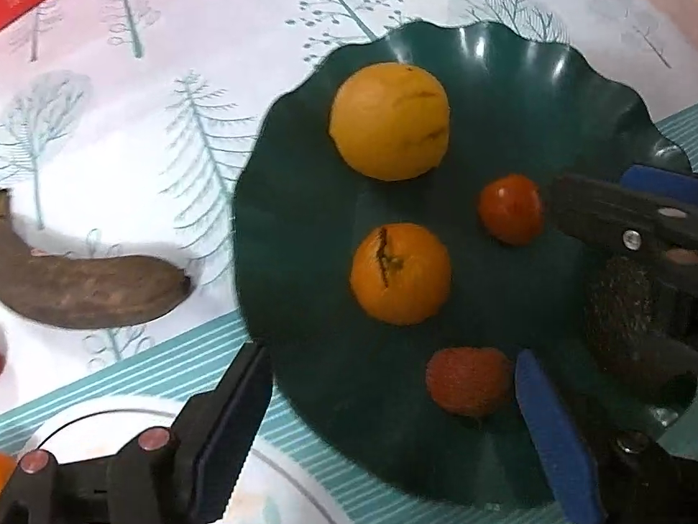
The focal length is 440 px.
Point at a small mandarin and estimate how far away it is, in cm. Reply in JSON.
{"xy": [400, 273], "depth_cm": 15.7}
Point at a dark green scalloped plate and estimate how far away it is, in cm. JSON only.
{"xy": [535, 75], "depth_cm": 22.3}
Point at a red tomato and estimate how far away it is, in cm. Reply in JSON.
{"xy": [510, 209], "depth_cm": 17.9}
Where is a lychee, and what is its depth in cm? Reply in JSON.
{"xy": [469, 380], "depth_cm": 15.1}
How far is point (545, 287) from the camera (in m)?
0.191
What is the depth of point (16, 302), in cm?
14.5
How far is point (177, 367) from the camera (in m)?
0.171
